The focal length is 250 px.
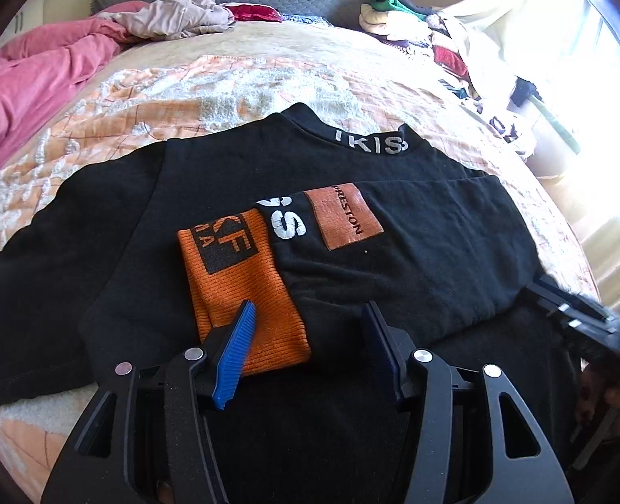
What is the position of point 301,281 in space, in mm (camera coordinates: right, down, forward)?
(-4, 15, 125)

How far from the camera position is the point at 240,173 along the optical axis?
0.162 metres

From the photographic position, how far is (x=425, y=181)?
215 mm

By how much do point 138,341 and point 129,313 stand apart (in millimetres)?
15

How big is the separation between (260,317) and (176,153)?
135 mm

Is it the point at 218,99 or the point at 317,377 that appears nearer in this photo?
the point at 317,377

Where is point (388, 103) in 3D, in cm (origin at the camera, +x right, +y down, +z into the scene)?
(13.4, -24.9, 34.8)

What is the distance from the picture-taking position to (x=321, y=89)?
0.314m

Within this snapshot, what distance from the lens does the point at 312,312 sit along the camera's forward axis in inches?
4.48

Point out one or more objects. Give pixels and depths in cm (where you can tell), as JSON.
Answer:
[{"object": "black shirt", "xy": [235, 184], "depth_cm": 15.6}, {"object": "pink duvet", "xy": [37, 80]}]

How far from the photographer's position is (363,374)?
11.0cm

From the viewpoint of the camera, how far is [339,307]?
0.395ft

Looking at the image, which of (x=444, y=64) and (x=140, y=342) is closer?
(x=140, y=342)

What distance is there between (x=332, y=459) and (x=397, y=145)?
0.256 metres

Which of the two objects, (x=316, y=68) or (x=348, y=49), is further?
(x=348, y=49)

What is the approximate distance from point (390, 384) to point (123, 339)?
113 mm

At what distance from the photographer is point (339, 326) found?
11.4cm

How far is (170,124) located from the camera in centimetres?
20.3
